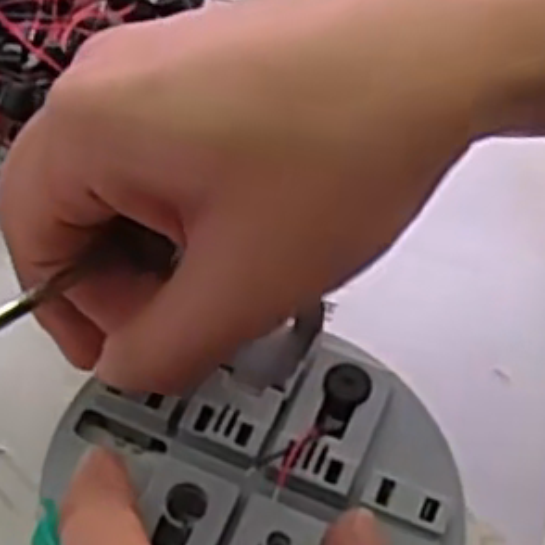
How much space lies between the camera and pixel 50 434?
30.7 centimetres

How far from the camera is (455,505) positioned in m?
0.283

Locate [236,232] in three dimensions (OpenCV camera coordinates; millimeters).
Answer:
(-8, -8, 240)

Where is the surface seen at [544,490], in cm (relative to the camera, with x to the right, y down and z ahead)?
(6.9, 5.6, 30.6)

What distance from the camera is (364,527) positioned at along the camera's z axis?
26.4 centimetres

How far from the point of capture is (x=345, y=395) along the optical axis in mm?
297

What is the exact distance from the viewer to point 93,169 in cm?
24.1

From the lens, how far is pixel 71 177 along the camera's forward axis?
245 mm

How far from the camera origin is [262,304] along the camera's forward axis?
0.802 feet

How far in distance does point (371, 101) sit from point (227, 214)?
3.7 cm

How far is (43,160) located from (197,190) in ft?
0.122

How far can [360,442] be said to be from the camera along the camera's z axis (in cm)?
29.0

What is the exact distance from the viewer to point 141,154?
23.6cm

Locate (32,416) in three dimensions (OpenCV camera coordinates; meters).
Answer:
(-0.065, 0.039, 0.309)

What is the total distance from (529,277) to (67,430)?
0.142 m
